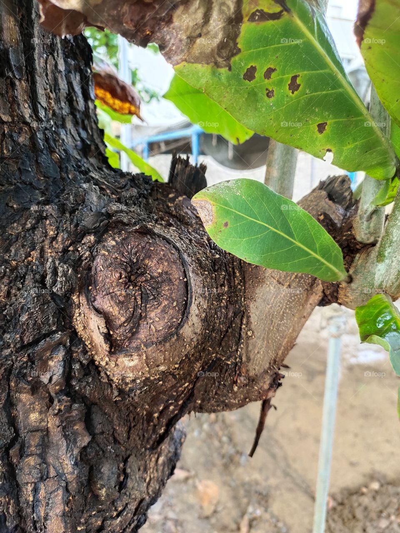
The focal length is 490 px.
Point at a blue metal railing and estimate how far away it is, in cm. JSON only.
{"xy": [169, 137], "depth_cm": 458.7}
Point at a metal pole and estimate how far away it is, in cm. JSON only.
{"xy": [127, 79], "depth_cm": 318.4}
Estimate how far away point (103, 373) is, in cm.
97.1
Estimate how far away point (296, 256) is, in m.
0.972
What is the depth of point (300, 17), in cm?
86.7
